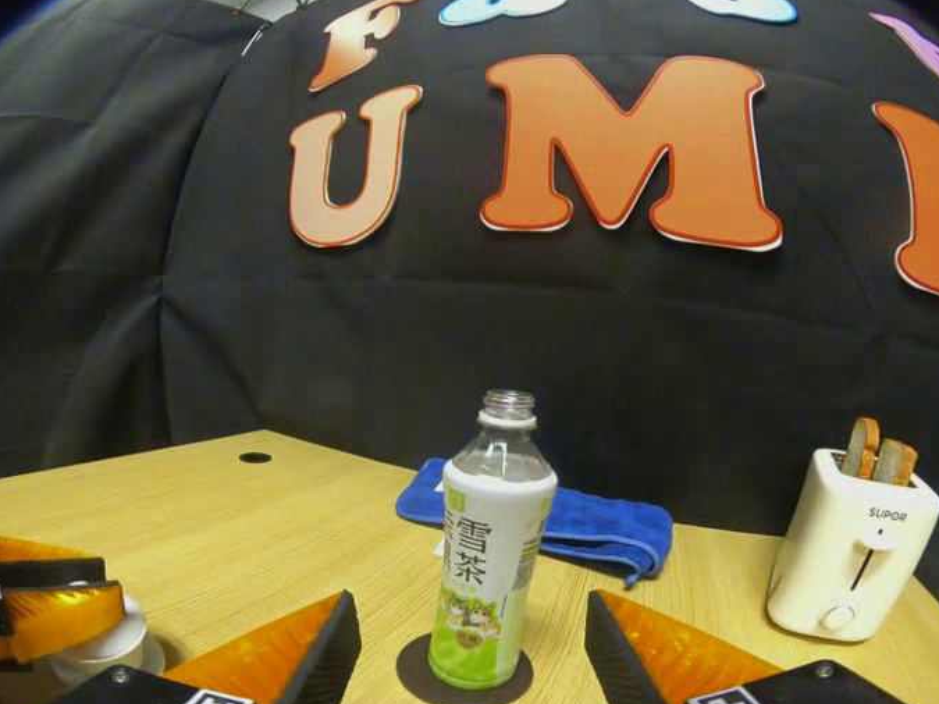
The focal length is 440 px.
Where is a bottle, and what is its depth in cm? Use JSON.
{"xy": [497, 476], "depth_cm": 19.0}
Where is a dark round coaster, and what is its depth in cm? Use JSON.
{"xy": [429, 688], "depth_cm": 22.5}
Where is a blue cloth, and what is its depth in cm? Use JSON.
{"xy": [603, 532], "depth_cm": 41.0}
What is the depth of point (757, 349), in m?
0.38
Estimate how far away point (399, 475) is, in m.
0.60
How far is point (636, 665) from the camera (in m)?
0.09
